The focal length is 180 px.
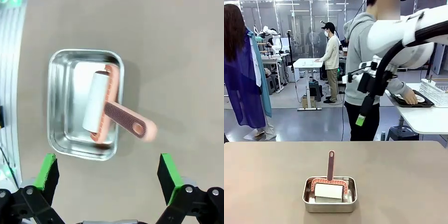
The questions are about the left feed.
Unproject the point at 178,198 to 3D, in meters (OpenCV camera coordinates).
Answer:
(0.036, 0.046, 0.085)

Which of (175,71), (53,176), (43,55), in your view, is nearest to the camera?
(53,176)

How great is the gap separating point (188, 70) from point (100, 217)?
1.263 feet

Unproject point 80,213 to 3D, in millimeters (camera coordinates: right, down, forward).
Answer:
(-79, 254, 398)

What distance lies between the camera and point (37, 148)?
0.39 meters

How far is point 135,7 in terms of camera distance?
1.010 ft

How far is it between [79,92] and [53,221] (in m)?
0.30

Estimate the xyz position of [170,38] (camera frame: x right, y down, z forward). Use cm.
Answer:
(11.0, -13.8, 30.7)

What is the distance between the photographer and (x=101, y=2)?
1.038 feet

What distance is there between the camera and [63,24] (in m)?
0.34

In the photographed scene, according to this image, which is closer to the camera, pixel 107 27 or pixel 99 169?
pixel 107 27

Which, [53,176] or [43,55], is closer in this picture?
[53,176]

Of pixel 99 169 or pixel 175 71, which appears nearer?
pixel 175 71

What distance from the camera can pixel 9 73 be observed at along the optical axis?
1.756 feet

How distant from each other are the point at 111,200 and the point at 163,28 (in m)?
0.38

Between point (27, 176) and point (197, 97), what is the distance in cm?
43.6

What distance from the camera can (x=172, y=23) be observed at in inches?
11.85

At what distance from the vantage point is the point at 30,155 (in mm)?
397

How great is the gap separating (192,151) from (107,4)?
33.9cm

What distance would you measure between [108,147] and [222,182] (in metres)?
0.27

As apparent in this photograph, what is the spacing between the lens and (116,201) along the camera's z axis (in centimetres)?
37.6

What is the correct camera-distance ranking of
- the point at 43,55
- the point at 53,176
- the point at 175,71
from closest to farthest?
the point at 53,176, the point at 175,71, the point at 43,55

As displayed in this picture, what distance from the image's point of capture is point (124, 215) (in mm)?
380
